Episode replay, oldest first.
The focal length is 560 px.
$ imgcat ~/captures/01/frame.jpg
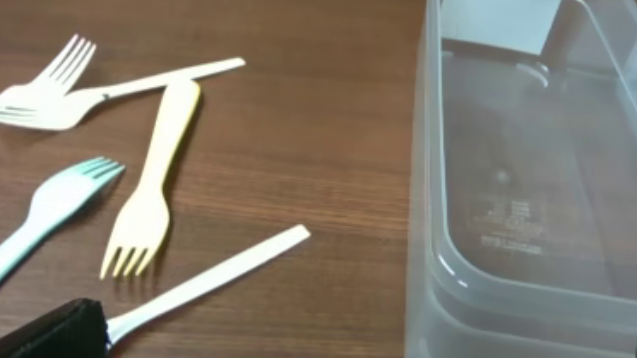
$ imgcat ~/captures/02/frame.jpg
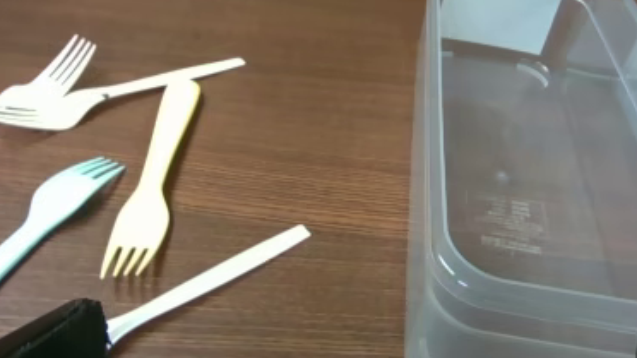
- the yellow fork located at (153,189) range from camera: 31.1cm
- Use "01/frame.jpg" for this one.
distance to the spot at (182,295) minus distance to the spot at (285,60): -14.4cm
